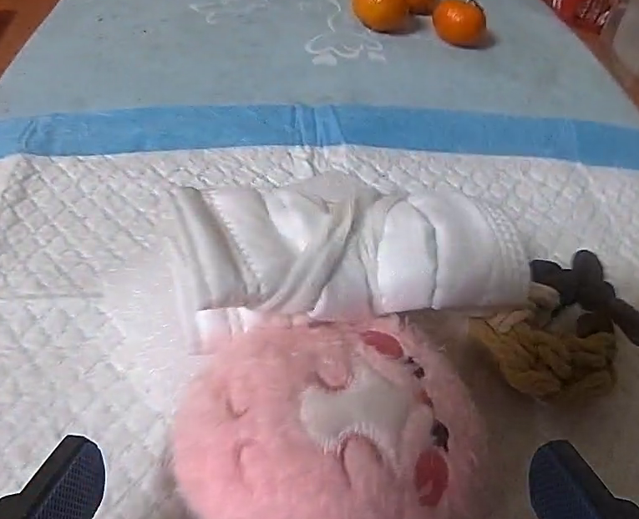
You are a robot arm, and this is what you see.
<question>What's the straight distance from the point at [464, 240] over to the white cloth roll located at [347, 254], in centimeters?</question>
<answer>Just about 3.0 cm.</answer>
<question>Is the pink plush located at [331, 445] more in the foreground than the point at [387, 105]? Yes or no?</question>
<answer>Yes.</answer>
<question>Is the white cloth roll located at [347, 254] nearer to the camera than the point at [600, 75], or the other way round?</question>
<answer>The white cloth roll located at [347, 254] is nearer the lens.</answer>
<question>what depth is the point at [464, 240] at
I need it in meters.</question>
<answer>Its depth is about 0.124 m.</answer>
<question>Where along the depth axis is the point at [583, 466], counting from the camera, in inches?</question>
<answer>It's about 3.5 in away.</answer>
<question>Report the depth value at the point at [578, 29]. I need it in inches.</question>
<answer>Roughly 14.3 in from the viewpoint.</answer>
